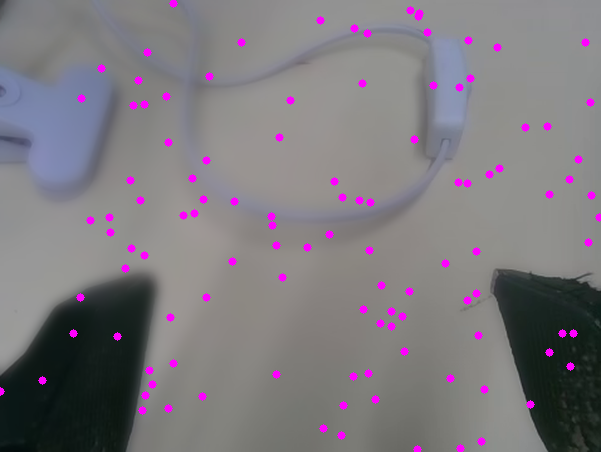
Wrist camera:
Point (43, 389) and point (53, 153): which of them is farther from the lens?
Point (53, 153)
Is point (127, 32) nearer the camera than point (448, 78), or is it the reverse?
Point (448, 78)
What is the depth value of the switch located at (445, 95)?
22.5 cm
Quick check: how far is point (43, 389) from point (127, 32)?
26.0 cm
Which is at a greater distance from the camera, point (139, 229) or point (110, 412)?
Point (139, 229)
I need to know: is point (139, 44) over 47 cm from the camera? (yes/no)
No
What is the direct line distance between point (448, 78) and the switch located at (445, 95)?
1.1 cm
